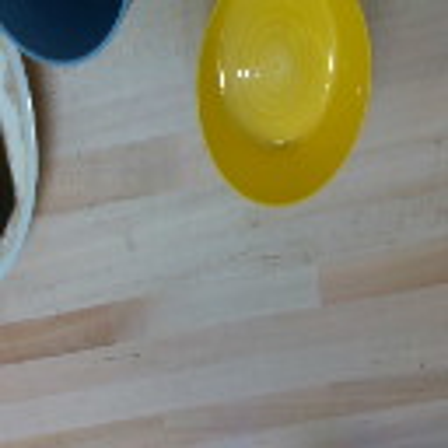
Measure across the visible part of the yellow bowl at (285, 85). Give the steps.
Real size ~ 11.3 cm
Opposite edges: (201, 103), (365, 103)
Size in the image = 365 - 201 = 164 px
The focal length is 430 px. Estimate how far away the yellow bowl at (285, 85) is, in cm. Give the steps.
Distance = focal length * real size / size in the image = 430 * 11.3 / 164 = 29.6 cm
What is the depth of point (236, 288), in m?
0.373
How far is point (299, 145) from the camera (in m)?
0.324
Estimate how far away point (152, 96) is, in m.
0.322
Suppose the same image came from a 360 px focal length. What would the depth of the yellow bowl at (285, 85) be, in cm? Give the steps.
Distance = focal length * real size / size in the image = 360 * 11.3 / 164 = 24.8 cm
